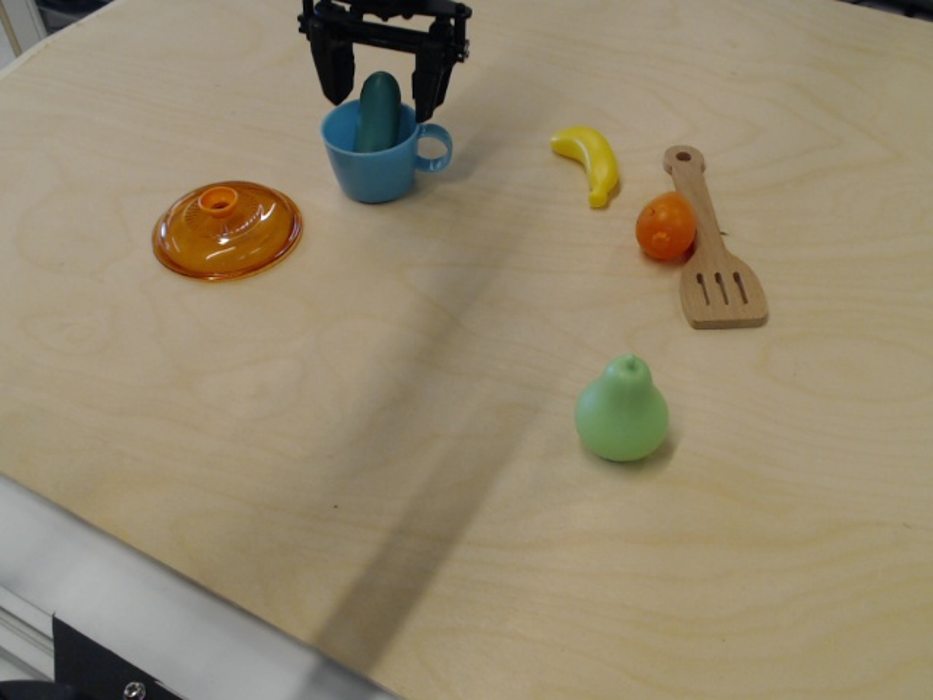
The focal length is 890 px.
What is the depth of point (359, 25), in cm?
50.0
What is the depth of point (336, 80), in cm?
52.2
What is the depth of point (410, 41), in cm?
49.4
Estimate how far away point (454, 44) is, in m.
0.49
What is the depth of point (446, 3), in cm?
48.2
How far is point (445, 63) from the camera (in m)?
0.50
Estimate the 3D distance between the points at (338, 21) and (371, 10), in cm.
3.2
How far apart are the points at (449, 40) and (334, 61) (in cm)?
7.1
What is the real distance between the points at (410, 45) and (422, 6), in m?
0.02
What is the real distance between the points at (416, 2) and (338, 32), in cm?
5.2
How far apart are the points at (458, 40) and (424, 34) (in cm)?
2.2
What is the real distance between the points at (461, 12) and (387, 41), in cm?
4.9
